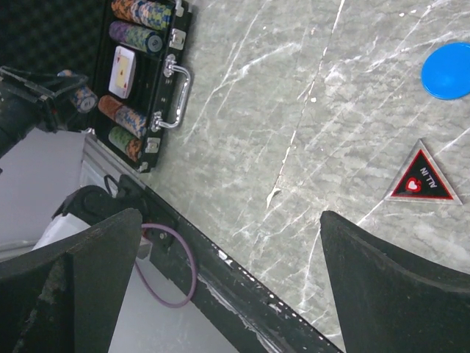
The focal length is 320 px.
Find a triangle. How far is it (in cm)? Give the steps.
Pixel: (420, 185)
Edge pixels: (423, 201), (426, 148)
Apparent size = √((426 - 423)² + (201 - 148)²) = 53 px
Actual size ≈ 5.1 cm
Depth = focal length · actual size / apparent size = 320 · 5.1 / 53 = 30.8 cm
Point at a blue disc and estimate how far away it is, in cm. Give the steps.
Pixel: (454, 65)
Edge pixels: (454, 43), (454, 98)
Apparent size = 98 - 43 = 55 px
Actual size ≈ 5.0 cm
Depth = focal length · actual size / apparent size = 320 · 5.0 / 55 = 29.1 cm
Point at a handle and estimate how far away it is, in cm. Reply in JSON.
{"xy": [172, 68], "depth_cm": 51.3}
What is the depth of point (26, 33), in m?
0.574
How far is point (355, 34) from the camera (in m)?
0.347
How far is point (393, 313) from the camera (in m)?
0.076
